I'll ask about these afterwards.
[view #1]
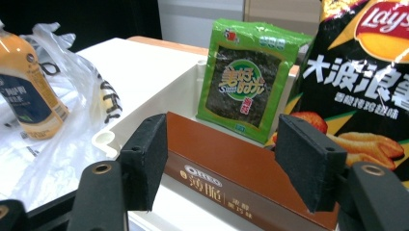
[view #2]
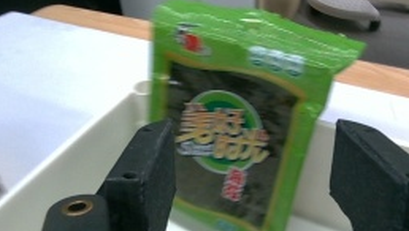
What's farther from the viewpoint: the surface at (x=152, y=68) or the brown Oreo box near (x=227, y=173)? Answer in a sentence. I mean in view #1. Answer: Comparing the surface at (x=152, y=68) with the brown Oreo box near (x=227, y=173), the object at greater depth is the surface at (x=152, y=68).
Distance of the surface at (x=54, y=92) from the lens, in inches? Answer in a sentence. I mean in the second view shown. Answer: The photo places the surface at (x=54, y=92) at a depth of 15.3 inches.
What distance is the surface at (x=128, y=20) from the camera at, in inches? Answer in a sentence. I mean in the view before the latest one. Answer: The surface at (x=128, y=20) has a depth from the camera of 56.9 inches.
